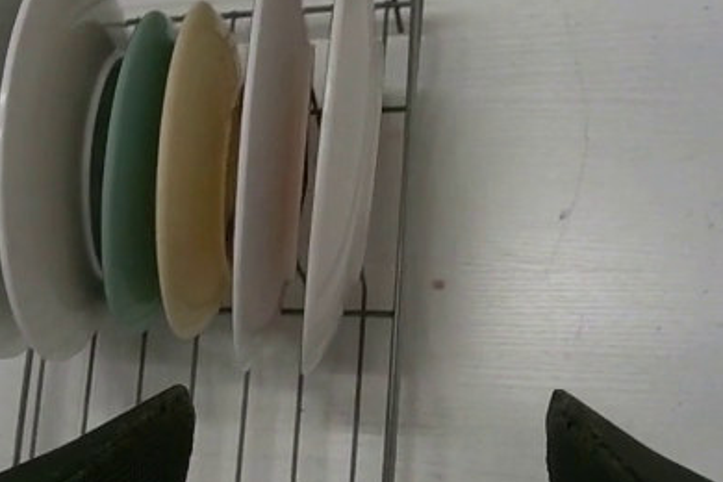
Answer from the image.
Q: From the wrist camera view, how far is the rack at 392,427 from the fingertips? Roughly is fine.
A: 23 centimetres
